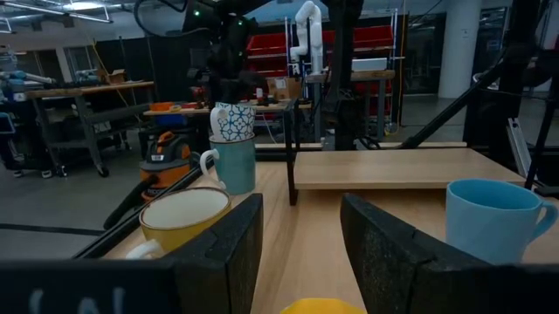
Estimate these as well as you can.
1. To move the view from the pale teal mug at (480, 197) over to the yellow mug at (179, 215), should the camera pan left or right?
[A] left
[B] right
[A] left
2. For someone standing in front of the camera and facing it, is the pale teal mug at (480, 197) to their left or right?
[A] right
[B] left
[B] left
